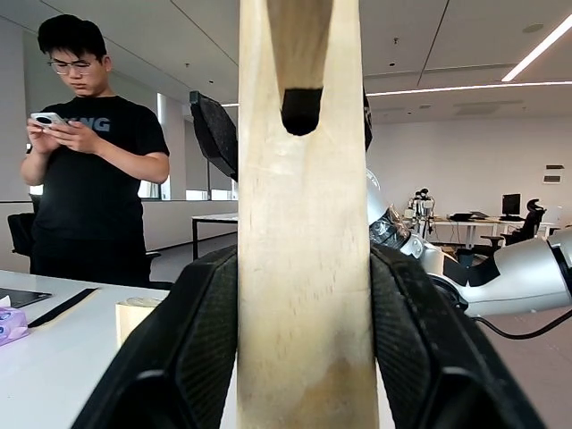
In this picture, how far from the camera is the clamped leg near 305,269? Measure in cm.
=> 7.8 cm.
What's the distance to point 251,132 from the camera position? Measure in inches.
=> 3.1 in.
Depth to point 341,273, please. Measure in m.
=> 0.078 m.
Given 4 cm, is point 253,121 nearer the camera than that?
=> Nope.
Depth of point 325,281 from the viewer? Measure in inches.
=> 3.1 in.
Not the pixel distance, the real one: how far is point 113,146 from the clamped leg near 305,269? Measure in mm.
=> 1149 mm.
